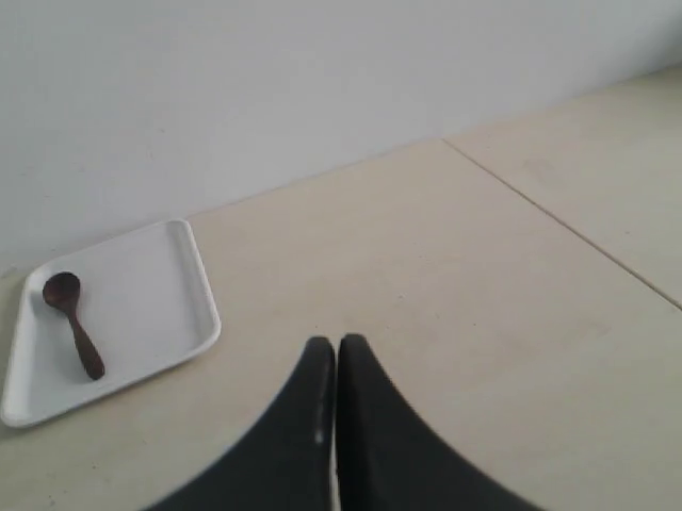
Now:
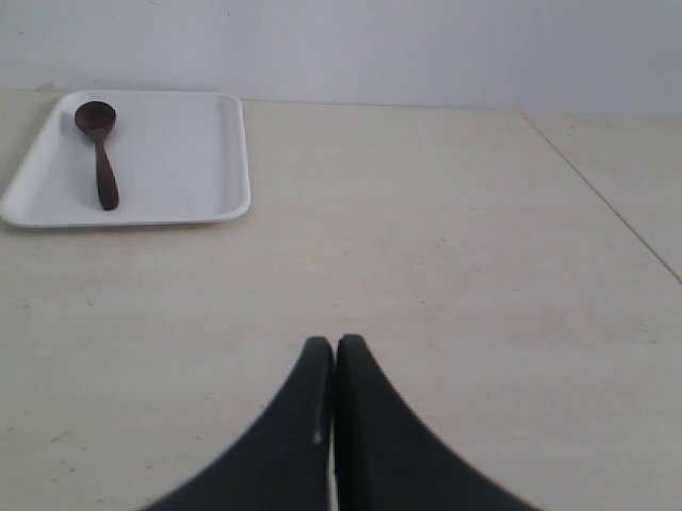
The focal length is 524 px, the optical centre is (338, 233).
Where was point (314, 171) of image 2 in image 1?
[271, 268]
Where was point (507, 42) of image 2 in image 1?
[402, 85]
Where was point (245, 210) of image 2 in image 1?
[218, 334]
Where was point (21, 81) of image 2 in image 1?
out of view
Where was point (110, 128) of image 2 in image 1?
[77, 295]
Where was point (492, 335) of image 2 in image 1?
[465, 377]
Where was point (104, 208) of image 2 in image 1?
[93, 378]
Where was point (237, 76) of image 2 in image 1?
[176, 199]
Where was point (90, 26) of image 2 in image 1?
[30, 208]
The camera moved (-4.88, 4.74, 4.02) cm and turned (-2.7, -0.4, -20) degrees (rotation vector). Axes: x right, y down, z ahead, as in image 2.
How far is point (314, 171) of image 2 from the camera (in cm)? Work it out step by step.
Match in image 1: (271, 268)
Lens distortion: small
Without the rotation = (271, 268) rotated by (2.7, 0.4, 20) degrees = (271, 219)
Shift in y = 219 − 171 = 48 px
Pixels from centre = 219 − 233 = -14 px
Depth = (focal length × move down − pixels from centre × move ahead) / shift = (524 × 4.74 − (-14) × 4.02) / 48 = (2483.76 − (-56.28)) / 48 = 2540.04 / 48 = 52.9 cm
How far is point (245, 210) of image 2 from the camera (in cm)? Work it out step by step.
Match in image 1: (218, 334)
Lens distortion: small
Without the rotation = (218, 334) rotated by (2.7, 0.4, 20) degrees = (200, 263)
Shift in y = 263 − 210 = 53 px
Pixels from centre = 263 − 233 = 30 px
Depth = (focal length × move down − pixels from centre × move ahead) / shift = (524 × 4.74 − 30 × 4.02) / 53 = (2483.76 − 120.6) / 53 = 2363.16 / 53 = 44.6 cm
